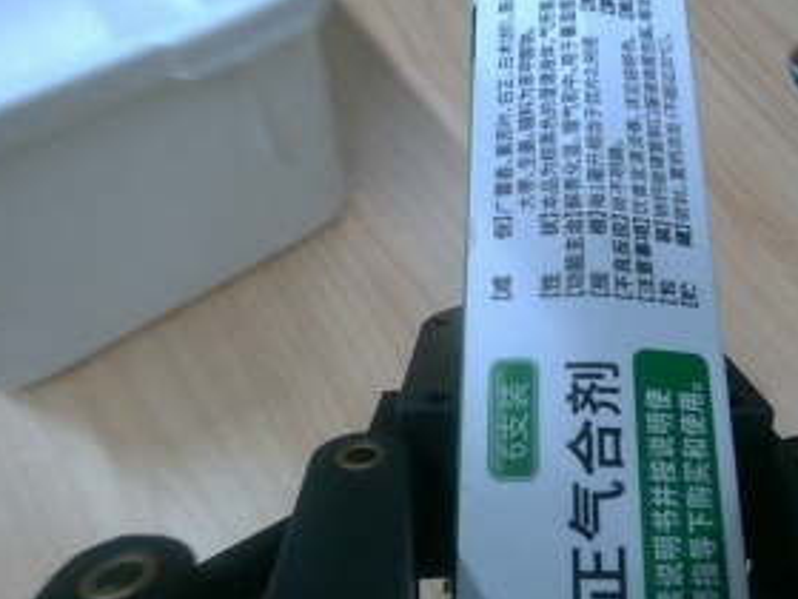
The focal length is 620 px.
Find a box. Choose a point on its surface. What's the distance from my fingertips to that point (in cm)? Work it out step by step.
Where the fingertips would meet: pixel (543, 366), depth ≈ 11.2 cm
Box: pixel (591, 203), depth ≈ 7.8 cm
Forward = object depth - fingertip depth = 7.8 - 11.2 = -3.4 cm
Right of the fingertips ≈ 0.3 cm
Down from the fingertips ≈ -2.2 cm
Straight-line distance = sqrt(forward^2 + right^2 + down^2) = sqrt((-3.4)^2 + 0.3^2 + (-2.2)^2) = 4.1 cm
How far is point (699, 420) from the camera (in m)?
0.071
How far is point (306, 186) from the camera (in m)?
0.236
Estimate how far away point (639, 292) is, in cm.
7.5
